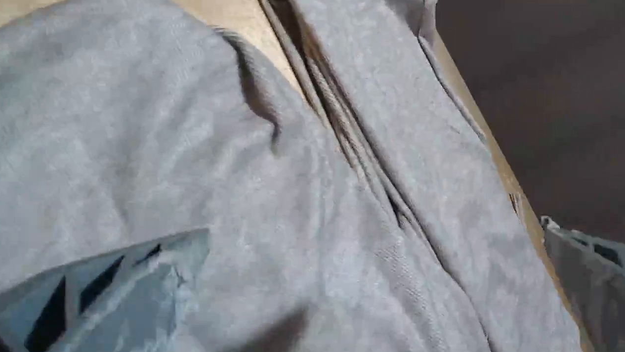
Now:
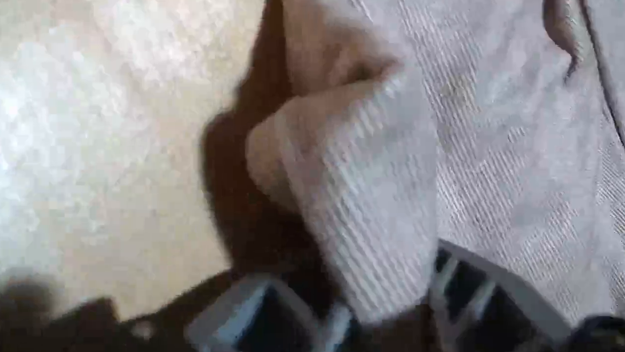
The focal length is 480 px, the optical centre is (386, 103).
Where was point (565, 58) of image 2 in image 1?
[267, 126]
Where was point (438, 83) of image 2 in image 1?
[98, 155]
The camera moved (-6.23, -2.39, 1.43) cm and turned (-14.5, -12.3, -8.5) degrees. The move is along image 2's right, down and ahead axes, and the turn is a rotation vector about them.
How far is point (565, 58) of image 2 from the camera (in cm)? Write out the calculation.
Match in image 1: (267, 126)
Lens distortion: small
Without the rotation = (267, 126) rotated by (14.5, 12.3, 8.5) degrees = (378, -6)
Parallax in x = 378 - 565 = -187 px
Pixels from centre = 378 - 386 = -8 px
Depth = (focal length * move right - pixels from centre * move ahead) / parallax = (480 * (-6.23) - (-8) * 1.43) / (-187) = (-2990.4 - (-11.44)) / (-187) = -2978.96 / (-187) = 15.9 cm
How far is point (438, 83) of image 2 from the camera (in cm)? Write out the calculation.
Match in image 1: (98, 155)
Lens distortion: too large to triangulate
Estimated depth ~ 12.3 cm
